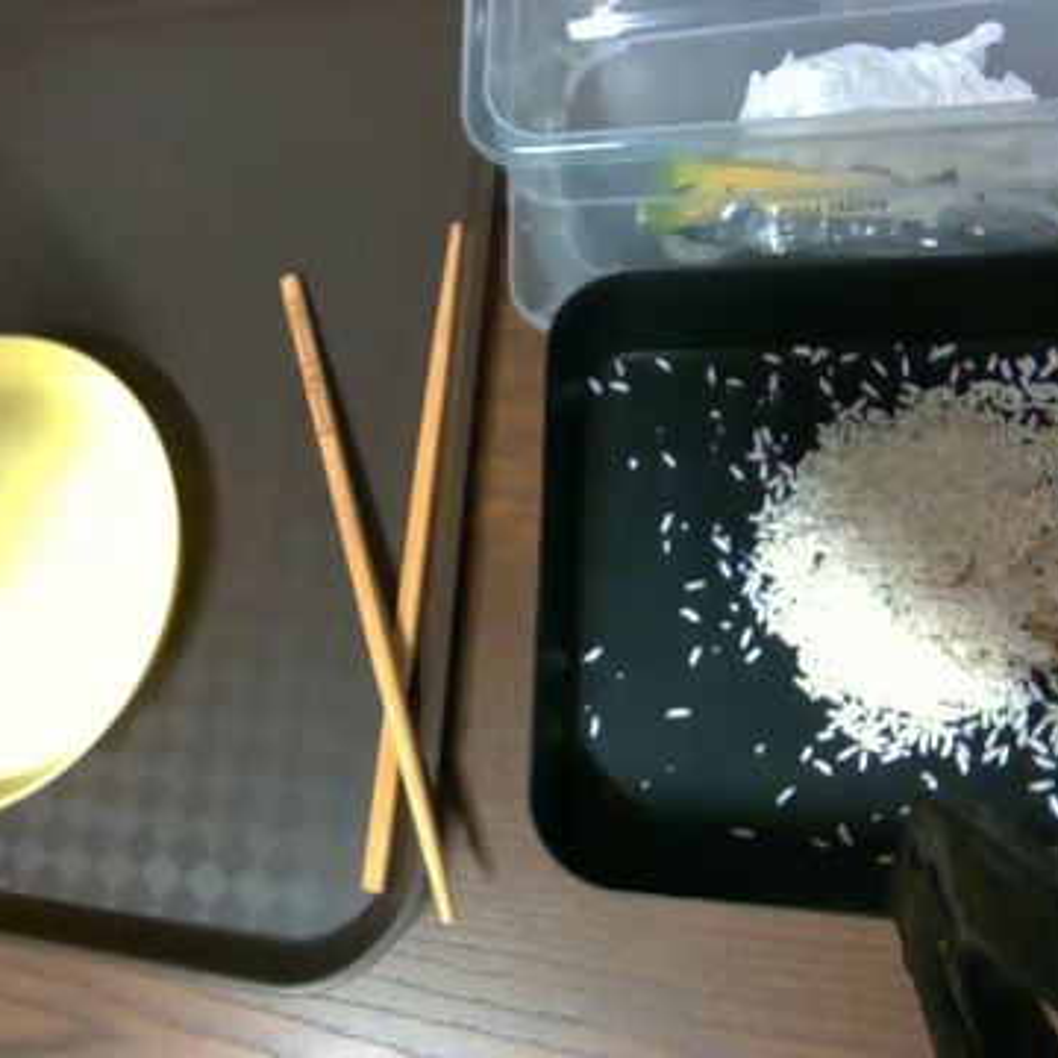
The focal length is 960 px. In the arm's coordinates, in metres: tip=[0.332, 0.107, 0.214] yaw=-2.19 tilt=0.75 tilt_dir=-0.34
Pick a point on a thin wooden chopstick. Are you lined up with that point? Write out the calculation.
Thin wooden chopstick: at (371, 601)
Spot straight below the gripper: (586, 832)
Error right in the image: about -0.068 m
Error up in the image: about 0.075 m
Image right, in the arm's axes = (cos(yaw), sin(yaw)) = (cos(-2.19), sin(-2.19)) = (-0.580, -0.814)
Image up, in the arm's axes = (-sin(yaw), cos(yaw)) = (0.814, -0.580)
Move = error right * image right + error up * image up = -0.068 * (-0.580, -0.814) + 0.075 * (0.814, -0.580) = (0.100, 0.012) m
New position = tip + move = (0.332, 0.107) + (0.100, 0.012) = (0.432, 0.119) m
Distance to move = sqrt(0.100^2 + 0.012^2) = 0.101 m
Lined up (within 0.02 m)? 0.101 >= 0.02, so no
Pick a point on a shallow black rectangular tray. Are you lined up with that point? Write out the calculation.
Shallow black rectangular tray: at (650, 783)
Spot straight below the gripper: (586, 832)
Error right in the image: about 0.020 m
Error up in the image: about 0.015 m
Image right, in the arm's axes = (cos(yaw), sin(yaw)) = (cos(-2.19), sin(-2.19)) = (-0.580, -0.814)
Image up, in the arm's axes = (-sin(yaw), cos(yaw)) = (0.814, -0.580)
Move = error right * image right + error up * image up = 0.020 * (-0.580, -0.814) + 0.015 * (0.814, -0.580) = (0.001, -0.025) m
New position = tip + move = (0.332, 0.107) + (0.001, -0.025) = (0.333, 0.082) m
Distance to move = sqrt(0.001^2 + (-0.025)^2) = 0.025 m
Lined up (within 0.02 m)? 0.025 >= 0.02, so no
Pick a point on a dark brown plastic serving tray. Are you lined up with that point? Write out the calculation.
Dark brown plastic serving tray: at (130, 157)
Spot straight below the gripper: (586, 832)
Error right in the image: about -0.182 m
Error up in the image: about 0.277 m
Image right, in the arm's axes = (cos(yaw), sin(yaw)) = (cos(-2.19), sin(-2.19)) = (-0.580, -0.814)
Image up, in the arm's axes = (-sin(yaw), cos(yaw)) = (0.814, -0.580)
Move = error right * image right + error up * image up = -0.182 * (-0.580, -0.814) + 0.277 * (0.814, -0.580) = (0.331, -0.013) m
New position = tip + move = (0.332, 0.107) + (0.331, -0.013) = (0.663, 0.094) m
Distance to move = sqrt(0.331^2 + (-0.013)^2) = 0.331 m
Lined up (within 0.02 m)? 0.331 >= 0.02, so no
